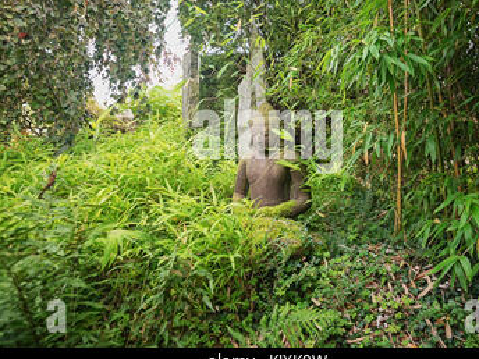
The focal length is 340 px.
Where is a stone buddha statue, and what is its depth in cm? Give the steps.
Position in the image: (270, 173)
Edge pixels: (259, 107), (283, 216)
Span in the image = √((283 − 259)² + (216 − 107)²) = 112 px
Physical span ≈ 85.0 cm
Distance from the camera = focal length × physical span ÷ span in the image = 340 × 85.0 ÷ 112 = 258.0 cm
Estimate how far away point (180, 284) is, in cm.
174.9
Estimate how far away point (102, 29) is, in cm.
314.6
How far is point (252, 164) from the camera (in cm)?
259.9
